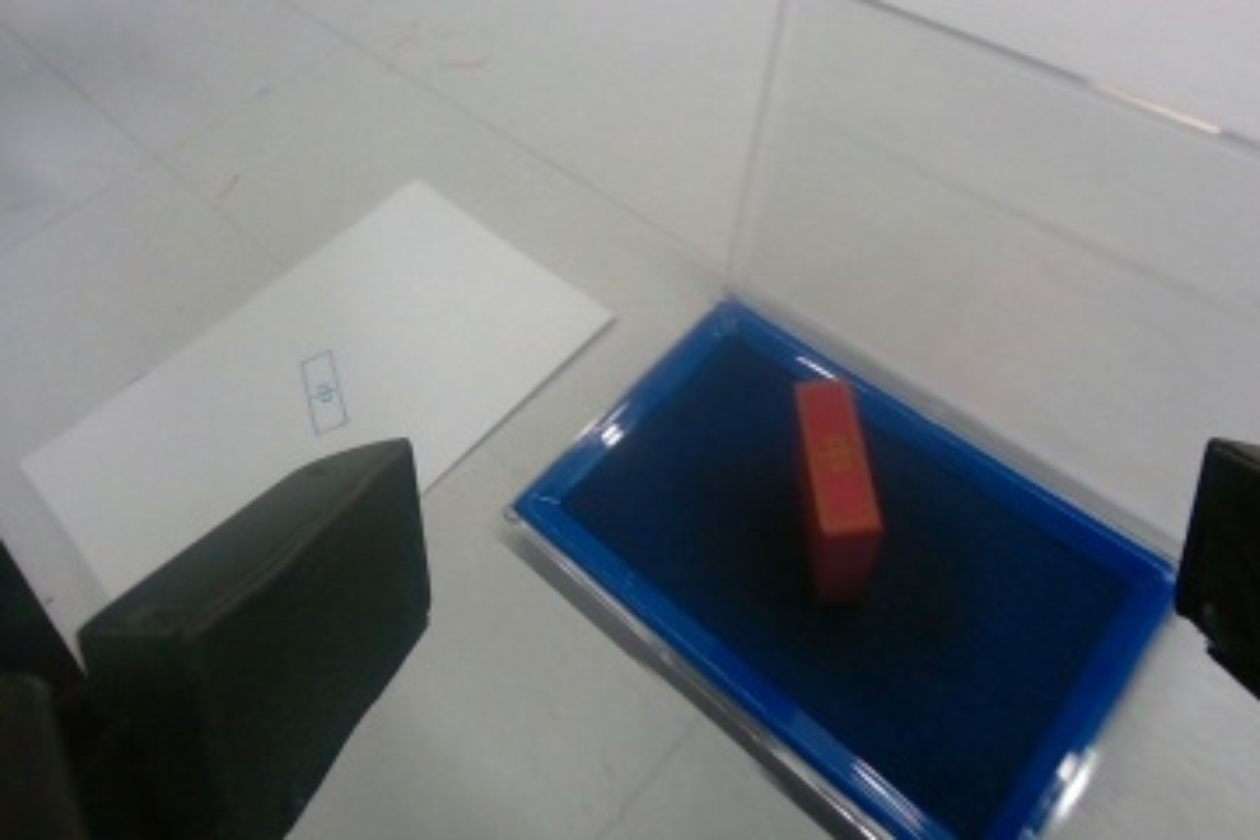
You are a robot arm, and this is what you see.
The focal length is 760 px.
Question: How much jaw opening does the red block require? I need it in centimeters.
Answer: 1.2

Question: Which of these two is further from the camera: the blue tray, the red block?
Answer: blue tray

